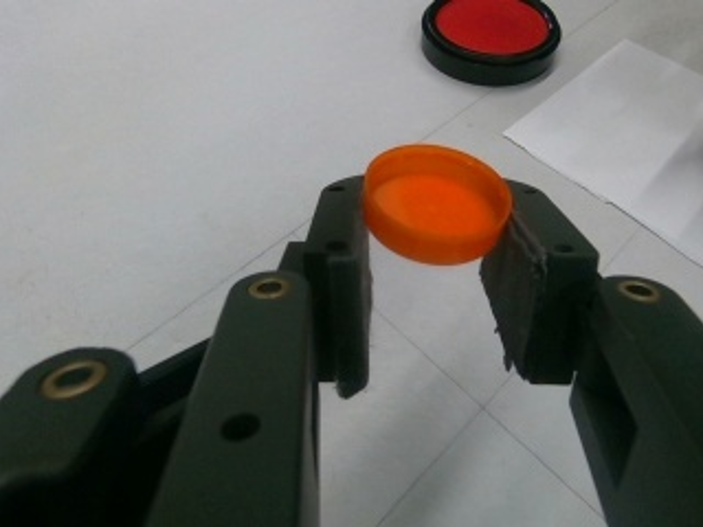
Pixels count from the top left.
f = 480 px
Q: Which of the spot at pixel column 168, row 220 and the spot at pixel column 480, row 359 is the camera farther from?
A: the spot at pixel column 168, row 220
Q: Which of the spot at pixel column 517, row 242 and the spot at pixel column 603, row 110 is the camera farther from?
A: the spot at pixel column 603, row 110
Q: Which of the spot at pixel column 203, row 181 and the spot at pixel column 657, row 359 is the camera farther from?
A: the spot at pixel column 203, row 181
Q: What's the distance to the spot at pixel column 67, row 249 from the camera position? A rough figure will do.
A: about 18 centimeters
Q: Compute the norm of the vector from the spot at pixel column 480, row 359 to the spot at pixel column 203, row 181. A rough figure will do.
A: about 13 centimeters
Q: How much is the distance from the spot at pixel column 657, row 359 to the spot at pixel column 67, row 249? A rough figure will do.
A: about 19 centimeters
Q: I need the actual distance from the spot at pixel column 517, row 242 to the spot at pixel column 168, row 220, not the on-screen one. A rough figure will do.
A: about 14 centimeters
